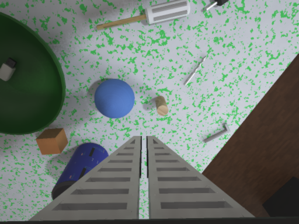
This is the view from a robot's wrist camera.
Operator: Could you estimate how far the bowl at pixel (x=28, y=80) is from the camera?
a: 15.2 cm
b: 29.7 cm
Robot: b: 29.7 cm
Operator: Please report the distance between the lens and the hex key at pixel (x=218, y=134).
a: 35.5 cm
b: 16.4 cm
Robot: a: 35.5 cm
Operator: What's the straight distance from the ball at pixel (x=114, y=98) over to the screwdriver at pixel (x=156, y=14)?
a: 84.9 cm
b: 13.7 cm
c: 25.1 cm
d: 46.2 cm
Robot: b: 13.7 cm
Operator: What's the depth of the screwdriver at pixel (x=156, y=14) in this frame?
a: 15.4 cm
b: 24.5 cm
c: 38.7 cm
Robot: b: 24.5 cm
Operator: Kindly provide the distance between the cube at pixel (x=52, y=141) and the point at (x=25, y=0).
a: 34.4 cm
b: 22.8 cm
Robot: b: 22.8 cm
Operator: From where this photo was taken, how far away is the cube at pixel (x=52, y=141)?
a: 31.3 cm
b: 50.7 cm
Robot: a: 31.3 cm
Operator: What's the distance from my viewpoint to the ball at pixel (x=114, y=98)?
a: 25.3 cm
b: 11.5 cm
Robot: a: 25.3 cm
